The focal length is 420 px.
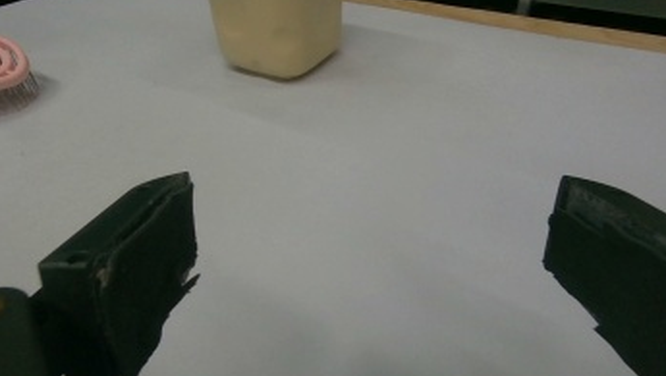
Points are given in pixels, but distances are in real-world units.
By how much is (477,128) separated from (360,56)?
133 mm

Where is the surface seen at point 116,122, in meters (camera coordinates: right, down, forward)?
(-0.150, -0.046, 0.287)

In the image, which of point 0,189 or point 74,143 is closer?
point 0,189

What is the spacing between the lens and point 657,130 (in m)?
0.255

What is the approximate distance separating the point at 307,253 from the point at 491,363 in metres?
0.087

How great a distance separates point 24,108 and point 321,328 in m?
0.291

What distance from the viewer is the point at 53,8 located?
1.589 ft

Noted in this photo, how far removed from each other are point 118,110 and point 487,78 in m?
0.273

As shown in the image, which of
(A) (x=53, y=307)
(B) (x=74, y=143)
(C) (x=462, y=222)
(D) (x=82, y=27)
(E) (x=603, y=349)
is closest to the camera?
(A) (x=53, y=307)

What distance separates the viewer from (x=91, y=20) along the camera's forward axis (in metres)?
0.448

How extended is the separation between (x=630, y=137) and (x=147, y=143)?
29.8cm

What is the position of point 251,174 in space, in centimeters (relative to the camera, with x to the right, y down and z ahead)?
(-4.6, -0.8, 24.0)

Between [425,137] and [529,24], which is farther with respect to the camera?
[529,24]

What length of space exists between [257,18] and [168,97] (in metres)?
0.090

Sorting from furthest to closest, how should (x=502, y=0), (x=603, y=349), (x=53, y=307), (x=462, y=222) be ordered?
(x=502, y=0)
(x=462, y=222)
(x=603, y=349)
(x=53, y=307)

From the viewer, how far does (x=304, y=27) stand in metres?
0.296

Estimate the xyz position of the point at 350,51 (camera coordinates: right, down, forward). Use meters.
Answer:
(0.015, -0.120, 0.362)

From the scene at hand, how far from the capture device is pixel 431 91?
0.992 ft

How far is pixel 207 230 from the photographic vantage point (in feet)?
0.685

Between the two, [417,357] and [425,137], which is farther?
[425,137]

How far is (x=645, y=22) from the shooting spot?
1.407 m

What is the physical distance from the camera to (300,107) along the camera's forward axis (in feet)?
0.961

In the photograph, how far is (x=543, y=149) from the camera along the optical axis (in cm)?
24.7
